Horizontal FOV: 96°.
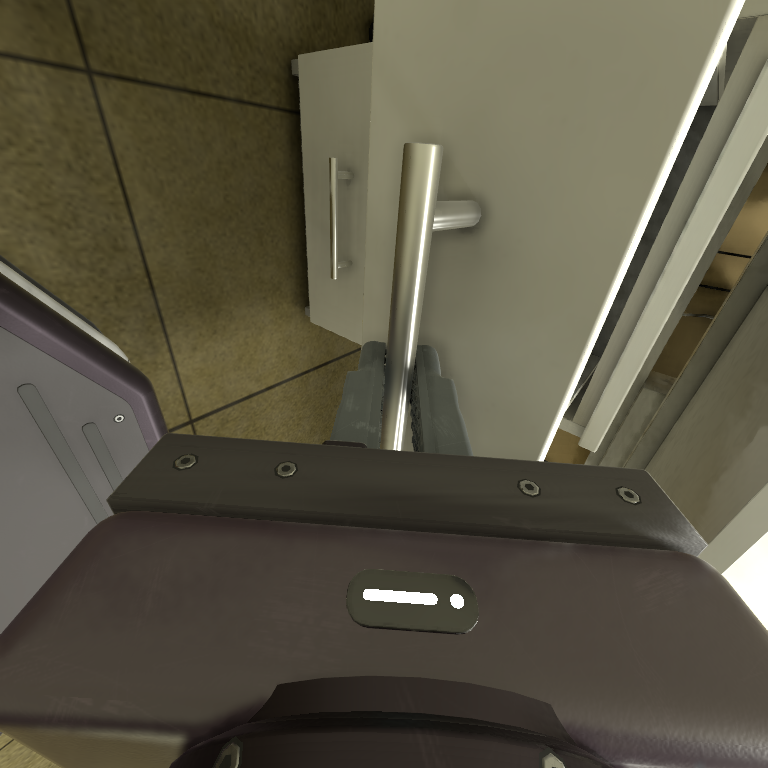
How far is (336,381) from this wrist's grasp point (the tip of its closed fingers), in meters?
0.785

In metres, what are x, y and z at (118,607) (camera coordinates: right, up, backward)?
(-0.036, -0.030, -0.047)

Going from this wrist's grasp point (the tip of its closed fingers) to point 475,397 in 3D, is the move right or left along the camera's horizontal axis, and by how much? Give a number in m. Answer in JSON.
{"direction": "right", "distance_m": 0.039}

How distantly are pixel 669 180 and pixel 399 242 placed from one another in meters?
0.541

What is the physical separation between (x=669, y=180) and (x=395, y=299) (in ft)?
1.780

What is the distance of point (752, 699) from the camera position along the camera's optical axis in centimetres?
4.3

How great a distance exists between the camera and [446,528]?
6.2cm

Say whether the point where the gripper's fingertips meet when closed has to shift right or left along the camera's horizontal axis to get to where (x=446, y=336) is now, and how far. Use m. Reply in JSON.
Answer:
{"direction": "right", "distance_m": 0.024}

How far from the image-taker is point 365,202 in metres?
0.521

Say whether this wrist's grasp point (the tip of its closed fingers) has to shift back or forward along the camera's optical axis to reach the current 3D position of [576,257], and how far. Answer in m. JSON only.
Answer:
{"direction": "back", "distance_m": 0.043}

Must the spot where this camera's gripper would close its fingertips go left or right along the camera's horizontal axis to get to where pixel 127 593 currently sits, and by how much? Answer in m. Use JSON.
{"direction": "left", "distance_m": 0.043}

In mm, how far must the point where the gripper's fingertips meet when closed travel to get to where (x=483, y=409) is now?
49

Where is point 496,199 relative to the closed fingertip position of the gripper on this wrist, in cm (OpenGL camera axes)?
(3.6, 5.9, 3.3)

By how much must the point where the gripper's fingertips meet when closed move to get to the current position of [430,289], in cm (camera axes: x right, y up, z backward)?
(1.5, 3.5, 0.0)

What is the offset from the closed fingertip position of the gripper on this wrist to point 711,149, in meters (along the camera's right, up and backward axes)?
(0.273, 0.190, -0.130)

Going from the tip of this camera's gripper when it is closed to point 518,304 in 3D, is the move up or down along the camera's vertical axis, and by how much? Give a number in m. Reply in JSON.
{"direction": "up", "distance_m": 0.022}

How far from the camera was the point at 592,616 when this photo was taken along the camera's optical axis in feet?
0.164

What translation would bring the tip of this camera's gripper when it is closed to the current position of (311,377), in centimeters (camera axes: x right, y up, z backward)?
(-18.8, 0.6, -69.1)

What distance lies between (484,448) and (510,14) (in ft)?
0.544

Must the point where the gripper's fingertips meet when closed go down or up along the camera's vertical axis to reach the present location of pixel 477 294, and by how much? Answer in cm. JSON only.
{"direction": "up", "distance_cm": 2.8}
